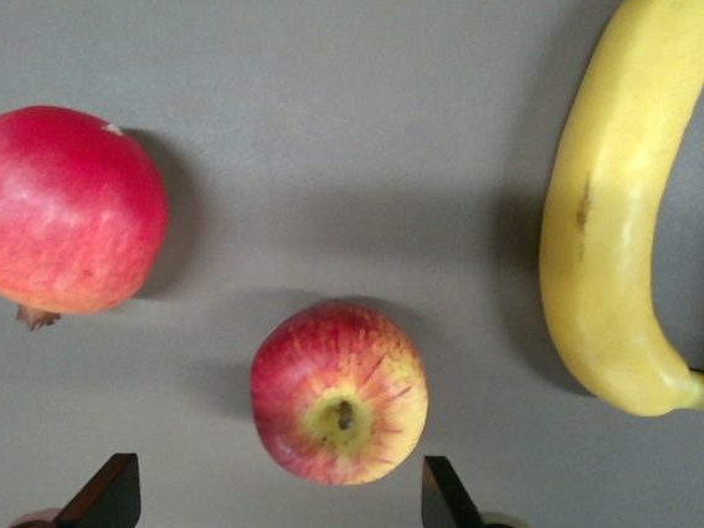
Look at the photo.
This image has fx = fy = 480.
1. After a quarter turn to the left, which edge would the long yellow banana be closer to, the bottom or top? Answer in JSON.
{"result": "top"}
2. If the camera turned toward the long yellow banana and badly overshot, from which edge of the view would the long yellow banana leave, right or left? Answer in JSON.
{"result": "left"}
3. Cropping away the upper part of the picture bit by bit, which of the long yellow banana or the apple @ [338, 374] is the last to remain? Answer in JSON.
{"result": "the apple"}
